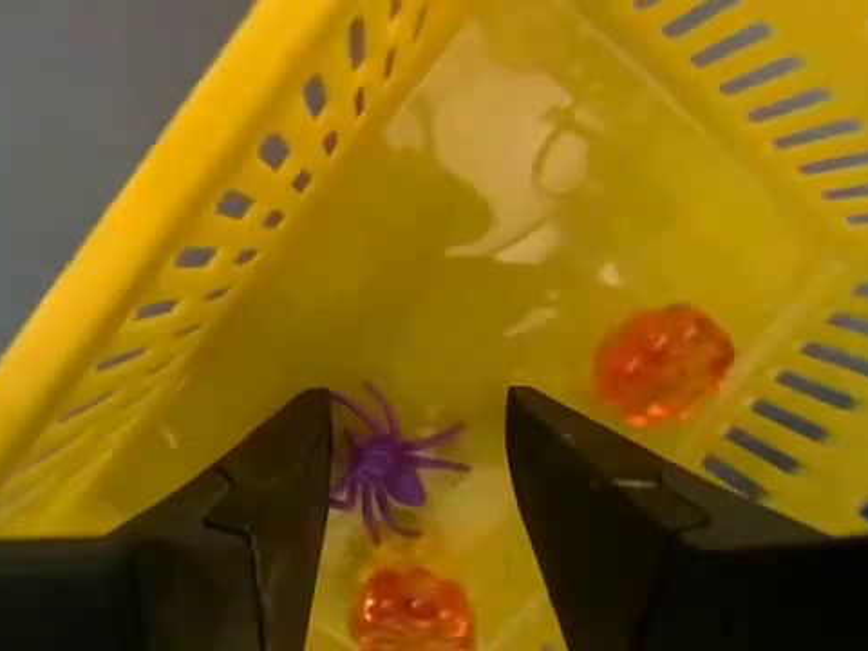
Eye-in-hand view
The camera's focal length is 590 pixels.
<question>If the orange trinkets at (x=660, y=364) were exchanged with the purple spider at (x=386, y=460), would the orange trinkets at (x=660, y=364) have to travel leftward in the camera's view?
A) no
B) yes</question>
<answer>B) yes</answer>
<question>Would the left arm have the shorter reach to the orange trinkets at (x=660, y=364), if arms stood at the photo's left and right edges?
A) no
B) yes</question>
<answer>A) no</answer>
